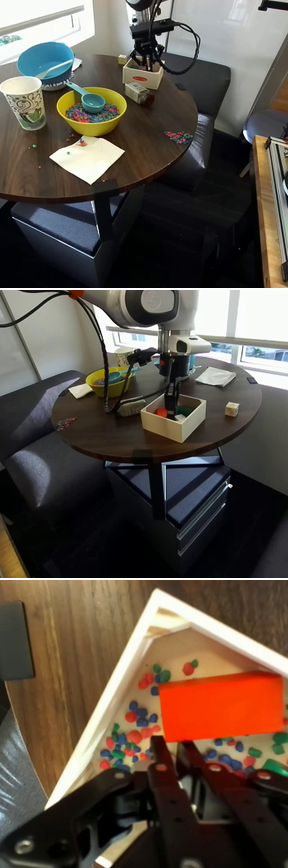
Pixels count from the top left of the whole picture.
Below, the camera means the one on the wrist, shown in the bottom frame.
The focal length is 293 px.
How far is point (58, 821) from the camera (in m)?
0.093
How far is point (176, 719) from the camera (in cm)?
15.4
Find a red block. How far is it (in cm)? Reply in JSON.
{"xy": [221, 707], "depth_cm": 15.0}
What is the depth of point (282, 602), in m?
0.161
